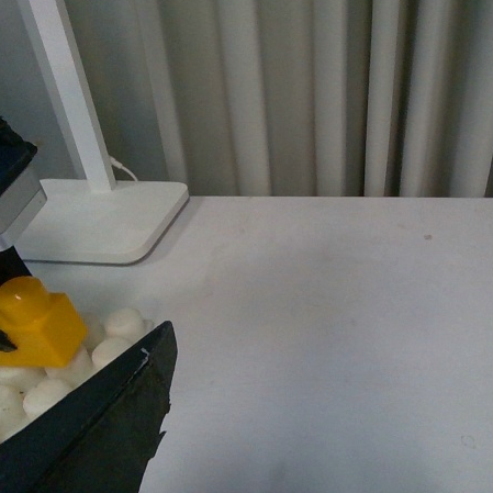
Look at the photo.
Where does the yellow block sit, left or right, with respect to the gripper?
left
How far ahead along the tool axis is the yellow block from the TCP, in centimetres?
12.3 centimetres
